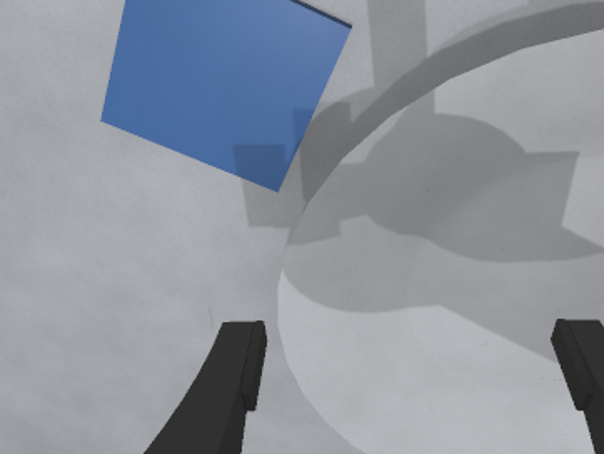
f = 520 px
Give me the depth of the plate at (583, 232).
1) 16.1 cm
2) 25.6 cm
1
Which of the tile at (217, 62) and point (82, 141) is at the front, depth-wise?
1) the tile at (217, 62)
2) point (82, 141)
1
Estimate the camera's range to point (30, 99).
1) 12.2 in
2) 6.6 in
2
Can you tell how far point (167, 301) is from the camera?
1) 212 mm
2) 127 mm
1
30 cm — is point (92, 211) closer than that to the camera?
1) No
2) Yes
2
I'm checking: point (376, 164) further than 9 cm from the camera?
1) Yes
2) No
1
